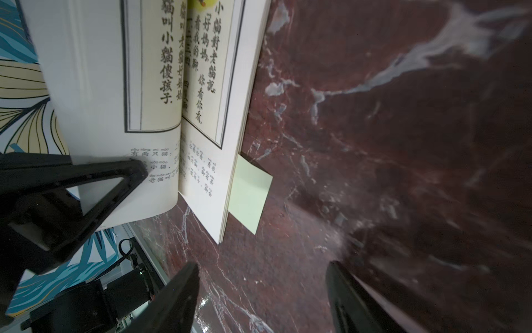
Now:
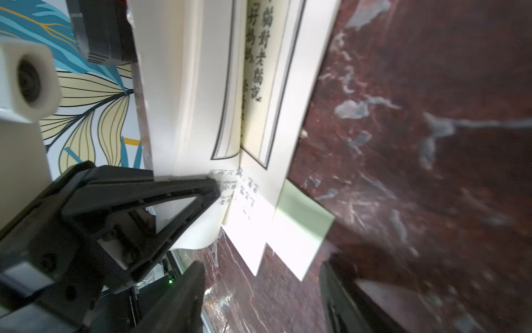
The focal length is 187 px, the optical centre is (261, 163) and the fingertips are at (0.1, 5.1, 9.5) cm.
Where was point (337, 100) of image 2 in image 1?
[266, 83]
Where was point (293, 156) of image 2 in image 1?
[241, 129]
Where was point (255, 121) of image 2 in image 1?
[211, 110]
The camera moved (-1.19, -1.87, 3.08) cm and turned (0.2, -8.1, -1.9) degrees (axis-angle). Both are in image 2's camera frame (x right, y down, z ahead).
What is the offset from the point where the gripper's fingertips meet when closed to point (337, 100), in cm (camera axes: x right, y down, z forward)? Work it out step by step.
In image 1: (266, 83)
Lens distortion: small
Corrected for the turn = (266, 83) rotated by (-0.2, 8.1, 1.9) degrees = (295, 83)
Parallax in x = 295 − 337 = -42 px
Pixels from centre = 295 − 261 = 34 px
Depth = (focal length × move right − pixels from centre × move ahead) / parallax = (187 × (-1.19) − 34 × 3.08) / (-42) = (-222.53 − 104.72) / (-42) = -327.25 / (-42) = 7.8 cm
Right of the camera ≈ 3.2 cm
Down from the camera ≈ -2.4 cm
From the fingertips = (right, down, depth) − fingertips = (3.2, -2.4, 7.8) − (0.1, 5.1, 9.5) = (3.1, -7.5, -1.7) cm
If I closed now, would that point be between the fingertips? no
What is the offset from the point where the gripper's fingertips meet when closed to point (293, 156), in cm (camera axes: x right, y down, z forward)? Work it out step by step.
In image 1: (241, 129)
Lens distortion: small, but non-square pixels can throw off triangulation
Depth by eye ≈ 10.0 cm
Right of the camera = (x − centre x) × depth / focal length = (293 − 261) × 10.0 / 187 = 1.7 cm
Down from the camera = (y − centre y) × depth / focal length = (156 − 163) × 10.0 / 187 = -0.4 cm
From the fingertips = (right, down, depth) − fingertips = (1.7, -0.4, 10.0) − (0.1, 5.1, 9.5) = (1.6, -5.5, 0.5) cm
If I closed now, would that point be between the fingertips? no
